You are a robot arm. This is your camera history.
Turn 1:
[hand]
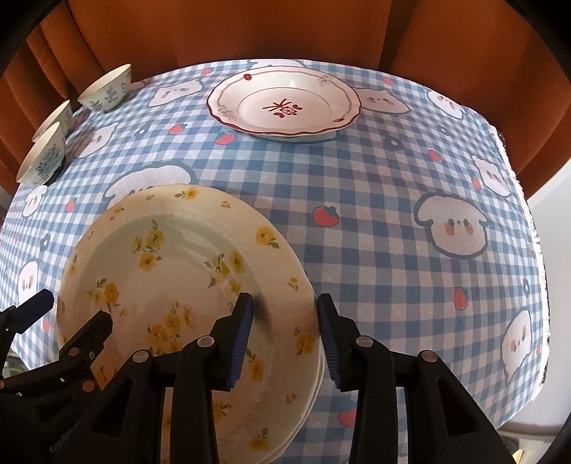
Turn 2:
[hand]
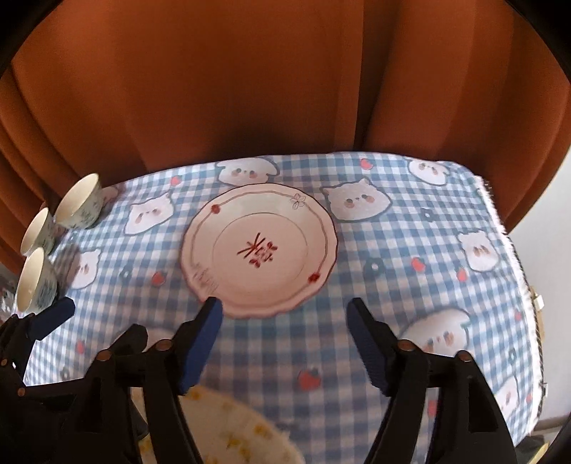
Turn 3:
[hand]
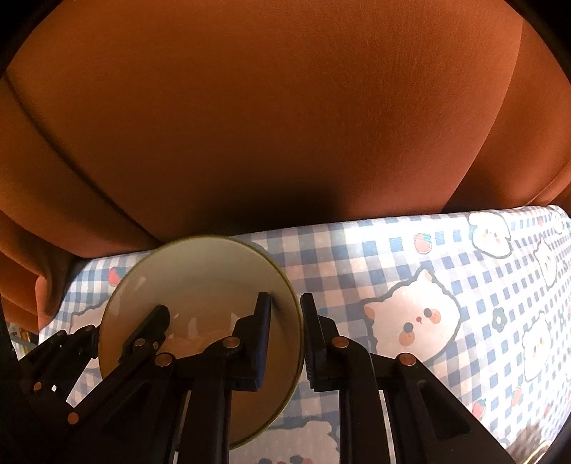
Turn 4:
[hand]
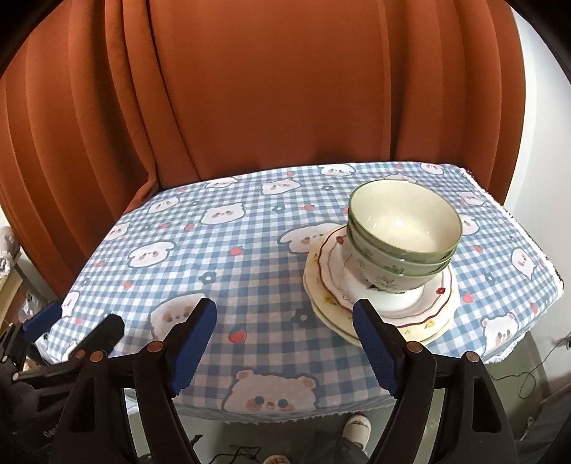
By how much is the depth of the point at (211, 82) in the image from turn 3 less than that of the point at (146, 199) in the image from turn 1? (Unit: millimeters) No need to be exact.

52

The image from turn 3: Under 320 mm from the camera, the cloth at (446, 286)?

Yep

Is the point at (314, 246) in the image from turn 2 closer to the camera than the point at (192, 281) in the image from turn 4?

Yep

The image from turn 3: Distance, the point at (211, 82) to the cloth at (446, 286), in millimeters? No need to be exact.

243

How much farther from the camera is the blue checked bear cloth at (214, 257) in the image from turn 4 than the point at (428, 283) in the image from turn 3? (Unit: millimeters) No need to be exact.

190

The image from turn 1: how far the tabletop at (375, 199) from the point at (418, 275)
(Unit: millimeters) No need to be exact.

79

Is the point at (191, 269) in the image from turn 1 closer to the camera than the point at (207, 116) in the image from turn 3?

Nope

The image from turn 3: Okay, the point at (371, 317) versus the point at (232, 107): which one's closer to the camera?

point at (232, 107)

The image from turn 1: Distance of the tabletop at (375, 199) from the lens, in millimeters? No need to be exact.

187

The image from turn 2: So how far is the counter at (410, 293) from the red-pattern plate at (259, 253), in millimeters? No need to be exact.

187

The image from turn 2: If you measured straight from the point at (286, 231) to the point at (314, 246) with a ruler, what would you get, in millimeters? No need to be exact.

44

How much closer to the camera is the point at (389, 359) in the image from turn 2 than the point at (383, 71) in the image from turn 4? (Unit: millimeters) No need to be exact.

332

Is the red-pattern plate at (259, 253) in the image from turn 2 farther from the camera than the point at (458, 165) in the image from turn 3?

Yep

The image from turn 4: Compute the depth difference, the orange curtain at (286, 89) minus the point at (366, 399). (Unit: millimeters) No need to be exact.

286

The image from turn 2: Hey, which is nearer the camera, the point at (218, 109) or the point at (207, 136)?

point at (218, 109)

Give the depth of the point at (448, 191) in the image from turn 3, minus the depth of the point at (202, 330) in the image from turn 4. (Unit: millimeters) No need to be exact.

91

